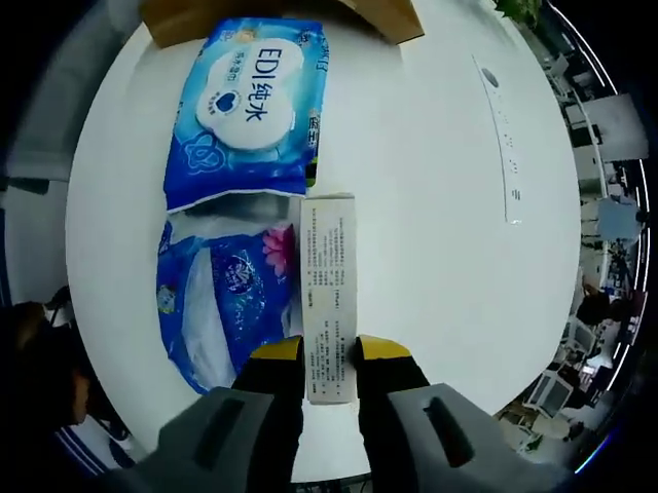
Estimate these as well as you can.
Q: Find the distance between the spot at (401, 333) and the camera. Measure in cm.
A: around 19.1 centimeters
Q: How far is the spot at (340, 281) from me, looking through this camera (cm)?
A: around 11.0 centimeters
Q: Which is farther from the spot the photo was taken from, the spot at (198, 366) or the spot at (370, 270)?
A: the spot at (370, 270)
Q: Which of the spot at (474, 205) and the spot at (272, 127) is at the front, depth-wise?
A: the spot at (272, 127)
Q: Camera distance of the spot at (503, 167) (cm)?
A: around 21.2 centimeters
